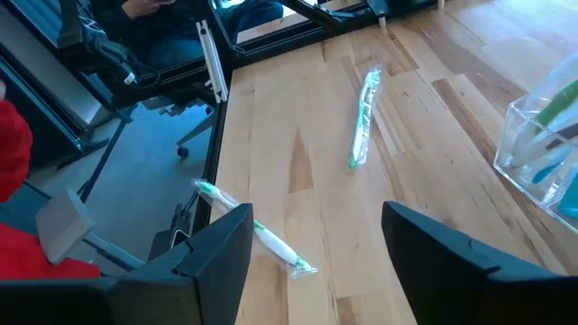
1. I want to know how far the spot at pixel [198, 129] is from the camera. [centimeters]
That's 193.6 centimeters.
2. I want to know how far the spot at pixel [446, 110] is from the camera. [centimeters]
That's 35.6 centimeters.
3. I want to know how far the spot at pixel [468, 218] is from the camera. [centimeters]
That's 26.3 centimeters.
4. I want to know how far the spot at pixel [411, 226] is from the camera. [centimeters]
That's 8.4 centimeters.
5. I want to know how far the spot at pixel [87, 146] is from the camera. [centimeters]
That's 230.1 centimeters.
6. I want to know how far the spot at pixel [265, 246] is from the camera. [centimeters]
That's 30.5 centimeters.
